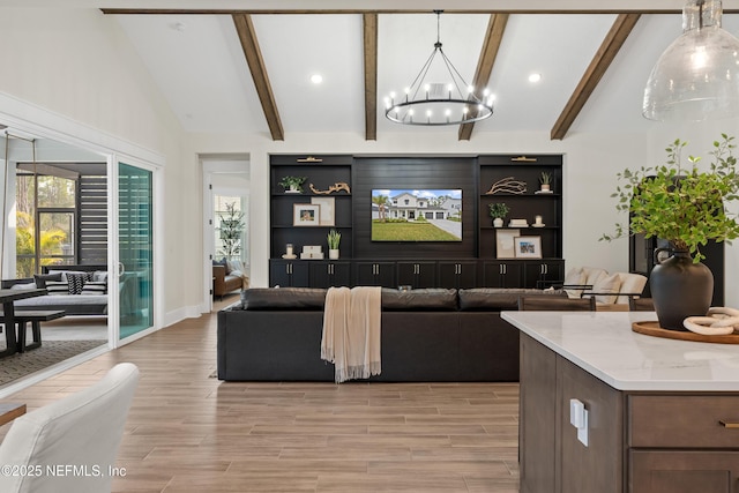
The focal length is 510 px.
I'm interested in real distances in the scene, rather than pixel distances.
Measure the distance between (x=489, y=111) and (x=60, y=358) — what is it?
552 cm

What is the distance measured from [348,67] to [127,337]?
4653 mm

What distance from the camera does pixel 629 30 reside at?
20.5 ft

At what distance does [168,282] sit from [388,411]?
520cm

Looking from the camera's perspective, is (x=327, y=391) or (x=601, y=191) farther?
(x=601, y=191)

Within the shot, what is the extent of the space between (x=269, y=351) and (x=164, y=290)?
12.5 feet

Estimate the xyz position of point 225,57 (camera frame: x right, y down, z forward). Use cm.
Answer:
(-196, -259, 696)

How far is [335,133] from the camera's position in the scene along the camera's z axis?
8.61 meters

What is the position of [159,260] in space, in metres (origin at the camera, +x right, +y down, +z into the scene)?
(-3.09, 0.20, 7.52)

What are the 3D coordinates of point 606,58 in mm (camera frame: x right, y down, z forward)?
(3119, -2474, 6703)

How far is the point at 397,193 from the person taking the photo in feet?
29.2

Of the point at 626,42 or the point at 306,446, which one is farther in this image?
the point at 626,42

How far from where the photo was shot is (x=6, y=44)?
438 cm

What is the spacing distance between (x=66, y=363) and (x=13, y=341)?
0.84m

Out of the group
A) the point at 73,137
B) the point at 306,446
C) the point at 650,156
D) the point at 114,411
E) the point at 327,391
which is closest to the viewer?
the point at 114,411

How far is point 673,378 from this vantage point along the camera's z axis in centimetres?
138

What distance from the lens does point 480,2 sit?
4.23 m

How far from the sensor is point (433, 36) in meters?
6.65

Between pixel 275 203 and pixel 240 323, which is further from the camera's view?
pixel 275 203

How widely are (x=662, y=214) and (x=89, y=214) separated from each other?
10.4 m

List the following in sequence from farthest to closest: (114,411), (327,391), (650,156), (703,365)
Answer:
(650,156) → (327,391) → (703,365) → (114,411)

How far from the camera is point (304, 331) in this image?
4527mm

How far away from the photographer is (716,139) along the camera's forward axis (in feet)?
22.4
